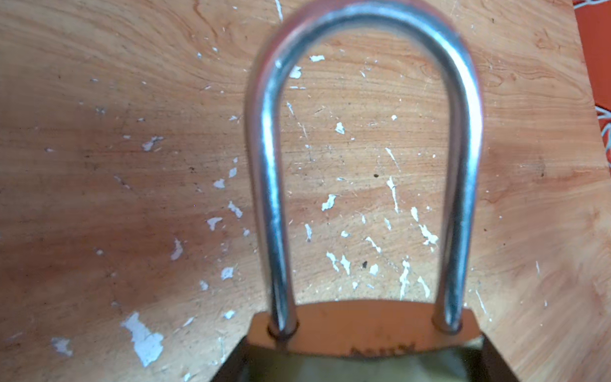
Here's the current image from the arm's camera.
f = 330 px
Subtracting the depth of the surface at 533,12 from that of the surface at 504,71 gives -5.9 cm.
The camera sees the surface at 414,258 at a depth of 22.8 cm.
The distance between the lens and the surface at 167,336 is 15.5 cm.
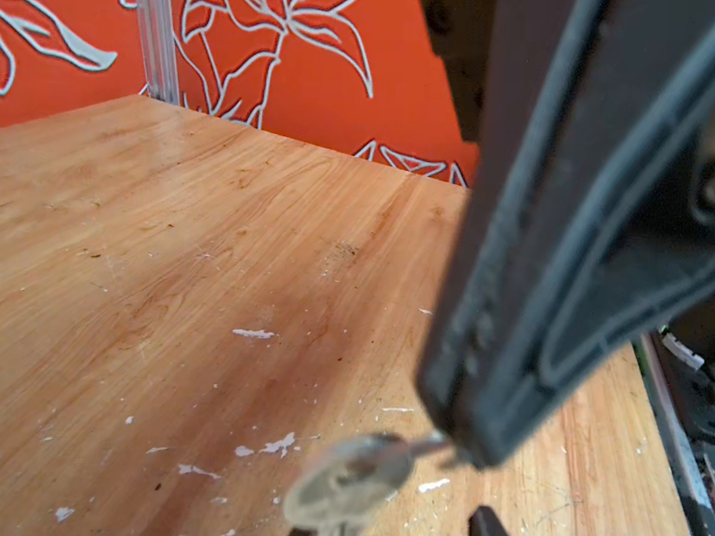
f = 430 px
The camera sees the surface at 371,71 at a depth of 65.5 cm.
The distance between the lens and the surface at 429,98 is 64.4 cm.
